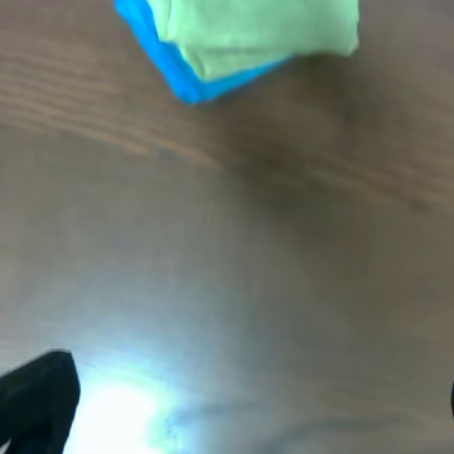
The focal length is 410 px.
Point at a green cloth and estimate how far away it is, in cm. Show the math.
Location: (235, 35)
Edge pixels: (163, 40), (357, 40)
Size in pixels = 357 - 163 = 194 px
Real size ≈ 14.2 cm
Distance = focal length * real size / size in pixels = 410 * 14.2 / 194 = 30.0 cm
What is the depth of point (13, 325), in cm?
30.8
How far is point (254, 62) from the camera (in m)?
0.30
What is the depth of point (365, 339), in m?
0.34
